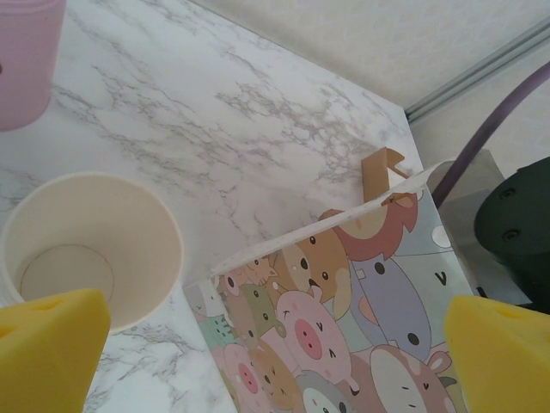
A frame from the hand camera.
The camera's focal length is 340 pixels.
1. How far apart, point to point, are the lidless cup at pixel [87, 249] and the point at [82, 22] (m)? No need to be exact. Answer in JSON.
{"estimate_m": 0.28}
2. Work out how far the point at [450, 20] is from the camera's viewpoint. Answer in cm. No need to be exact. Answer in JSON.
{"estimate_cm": 64}
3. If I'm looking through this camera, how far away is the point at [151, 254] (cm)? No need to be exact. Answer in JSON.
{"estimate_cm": 22}
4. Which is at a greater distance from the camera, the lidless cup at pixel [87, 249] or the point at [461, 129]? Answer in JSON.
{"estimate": "point at [461, 129]"}
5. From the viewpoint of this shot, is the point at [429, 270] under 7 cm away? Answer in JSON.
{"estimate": false}
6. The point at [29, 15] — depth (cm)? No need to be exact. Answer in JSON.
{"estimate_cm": 21}
